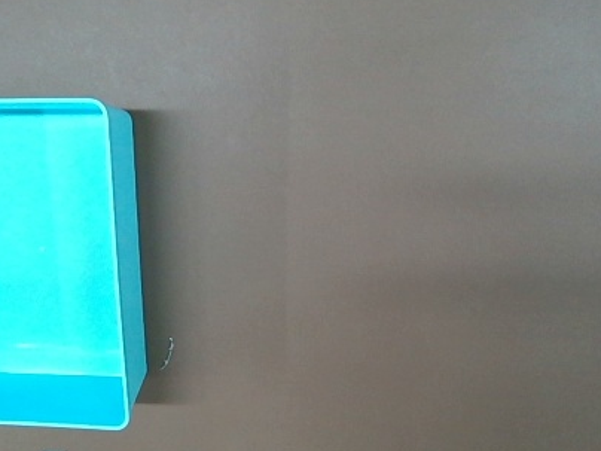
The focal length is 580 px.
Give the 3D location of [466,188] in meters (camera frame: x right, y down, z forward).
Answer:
(0.172, -0.038, 0.613)

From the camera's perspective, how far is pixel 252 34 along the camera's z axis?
0.587 metres

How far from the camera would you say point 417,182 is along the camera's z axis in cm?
61.2

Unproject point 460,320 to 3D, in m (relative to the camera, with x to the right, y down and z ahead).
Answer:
(0.177, 0.106, 0.640)

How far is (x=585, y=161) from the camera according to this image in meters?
0.606

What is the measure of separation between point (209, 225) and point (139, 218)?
7.7cm

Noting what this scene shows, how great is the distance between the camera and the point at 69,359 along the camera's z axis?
25.80 inches

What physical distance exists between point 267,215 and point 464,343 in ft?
0.864

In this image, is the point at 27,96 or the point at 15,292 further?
the point at 15,292

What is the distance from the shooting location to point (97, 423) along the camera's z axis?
562mm

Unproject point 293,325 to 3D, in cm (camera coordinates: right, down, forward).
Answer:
(-0.8, 11.3, 64.3)

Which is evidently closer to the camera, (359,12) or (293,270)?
(359,12)

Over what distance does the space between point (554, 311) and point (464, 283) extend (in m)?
0.104

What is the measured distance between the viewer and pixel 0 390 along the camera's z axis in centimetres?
61.6

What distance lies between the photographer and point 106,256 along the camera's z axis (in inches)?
24.86

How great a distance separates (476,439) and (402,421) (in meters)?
0.091

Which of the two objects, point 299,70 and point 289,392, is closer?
point 299,70

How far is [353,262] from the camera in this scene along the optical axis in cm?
62.9

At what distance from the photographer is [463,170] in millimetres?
609

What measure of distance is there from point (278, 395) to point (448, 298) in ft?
0.730

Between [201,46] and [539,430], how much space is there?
1.864 ft
